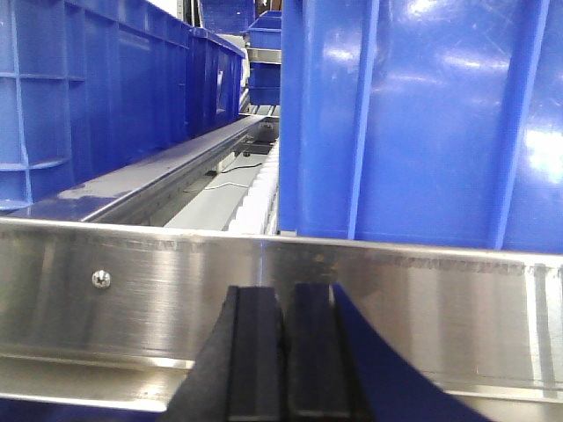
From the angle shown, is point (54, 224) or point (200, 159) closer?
point (54, 224)

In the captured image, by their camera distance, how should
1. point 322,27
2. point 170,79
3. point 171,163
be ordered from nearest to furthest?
point 322,27 < point 171,163 < point 170,79

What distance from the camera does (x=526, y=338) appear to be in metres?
0.210

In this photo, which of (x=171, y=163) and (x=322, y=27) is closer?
(x=322, y=27)

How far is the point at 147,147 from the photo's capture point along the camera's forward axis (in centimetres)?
48.0

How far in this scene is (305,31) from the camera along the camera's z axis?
205mm

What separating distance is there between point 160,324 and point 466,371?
0.152 metres

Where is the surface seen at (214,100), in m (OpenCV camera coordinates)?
(-0.122, -0.174, 0.794)

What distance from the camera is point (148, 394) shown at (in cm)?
21.3

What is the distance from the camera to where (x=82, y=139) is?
0.329 metres

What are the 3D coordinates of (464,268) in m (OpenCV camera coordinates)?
(0.089, 0.036, 0.213)

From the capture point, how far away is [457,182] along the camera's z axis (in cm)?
21.7

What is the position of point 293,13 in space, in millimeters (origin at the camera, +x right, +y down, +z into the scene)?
(6, -89, 214)

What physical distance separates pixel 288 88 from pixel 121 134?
0.234m

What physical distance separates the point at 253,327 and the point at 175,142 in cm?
51.3

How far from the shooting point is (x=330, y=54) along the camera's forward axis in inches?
7.93

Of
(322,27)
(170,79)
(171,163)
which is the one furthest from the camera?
(170,79)

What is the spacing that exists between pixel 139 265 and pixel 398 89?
0.495 ft

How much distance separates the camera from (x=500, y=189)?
211 mm

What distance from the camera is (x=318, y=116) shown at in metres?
0.211

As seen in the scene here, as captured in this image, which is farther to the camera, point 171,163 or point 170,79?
point 170,79

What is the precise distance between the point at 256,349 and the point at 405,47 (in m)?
0.161
